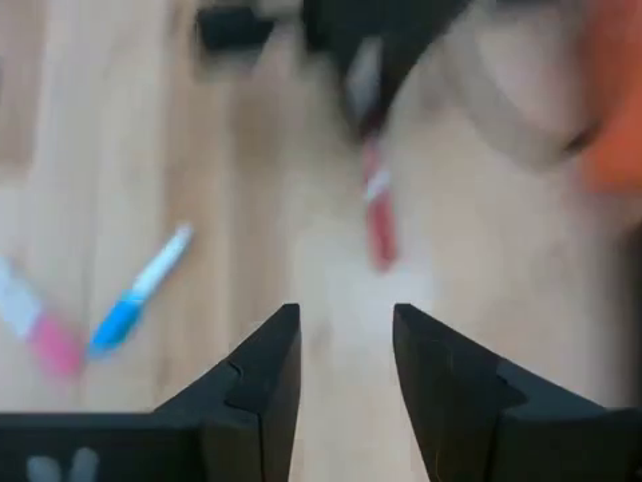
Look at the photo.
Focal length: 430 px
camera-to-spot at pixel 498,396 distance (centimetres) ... 6.3
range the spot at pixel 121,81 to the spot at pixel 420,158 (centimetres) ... 22.3
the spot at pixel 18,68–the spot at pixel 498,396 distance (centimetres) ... 37.5
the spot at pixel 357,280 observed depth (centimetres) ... 28.6
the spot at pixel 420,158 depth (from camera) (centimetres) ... 31.0
